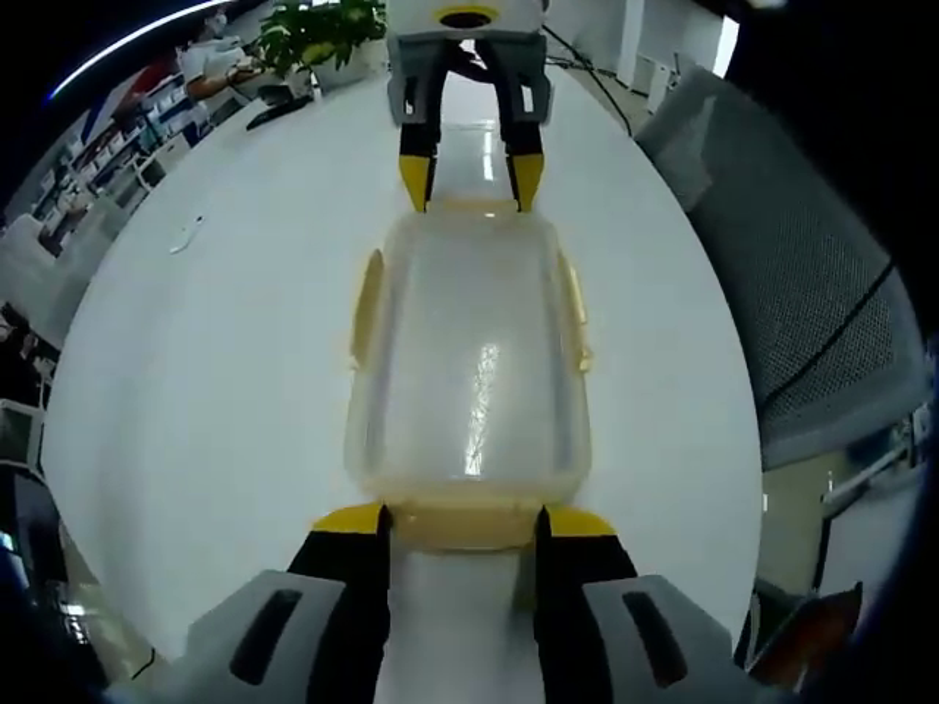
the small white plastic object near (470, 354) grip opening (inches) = 4.7
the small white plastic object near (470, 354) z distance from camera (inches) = 6.1
